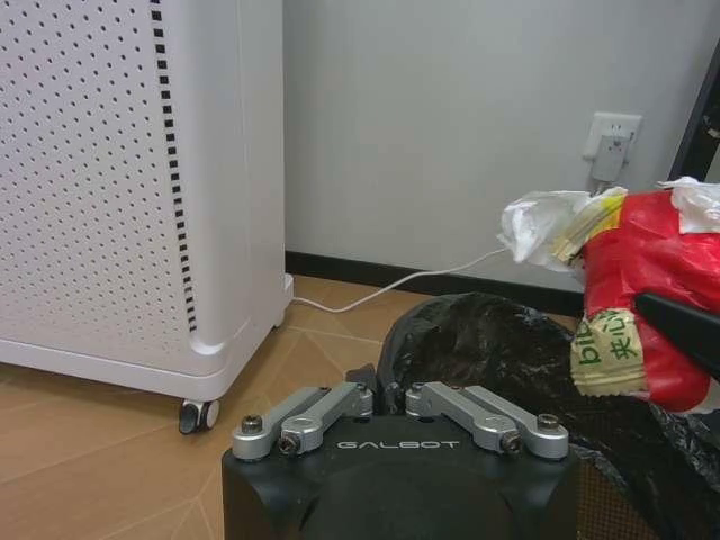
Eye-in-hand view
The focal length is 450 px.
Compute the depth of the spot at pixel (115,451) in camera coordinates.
~583 mm
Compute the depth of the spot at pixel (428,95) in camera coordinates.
~876 mm
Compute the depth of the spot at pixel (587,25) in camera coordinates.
~772 mm
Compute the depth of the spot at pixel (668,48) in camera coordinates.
~762 mm
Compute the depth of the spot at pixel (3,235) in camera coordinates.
~546 mm
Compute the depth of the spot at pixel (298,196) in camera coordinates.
~1028 mm
